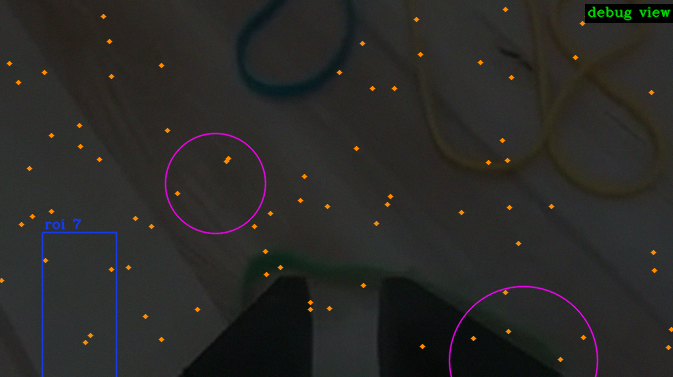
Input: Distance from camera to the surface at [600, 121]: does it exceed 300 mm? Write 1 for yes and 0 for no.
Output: 0
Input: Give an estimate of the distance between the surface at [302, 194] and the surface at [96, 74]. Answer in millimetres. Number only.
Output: 71
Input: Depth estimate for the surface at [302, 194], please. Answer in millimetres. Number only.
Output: 203
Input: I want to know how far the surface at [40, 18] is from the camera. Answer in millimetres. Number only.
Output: 231
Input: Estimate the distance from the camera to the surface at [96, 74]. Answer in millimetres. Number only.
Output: 222
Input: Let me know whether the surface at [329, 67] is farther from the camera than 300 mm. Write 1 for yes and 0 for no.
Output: 0
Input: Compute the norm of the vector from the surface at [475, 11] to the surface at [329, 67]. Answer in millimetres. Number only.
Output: 44
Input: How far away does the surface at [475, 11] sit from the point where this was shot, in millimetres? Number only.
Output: 223
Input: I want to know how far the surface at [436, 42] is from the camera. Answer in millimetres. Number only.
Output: 220
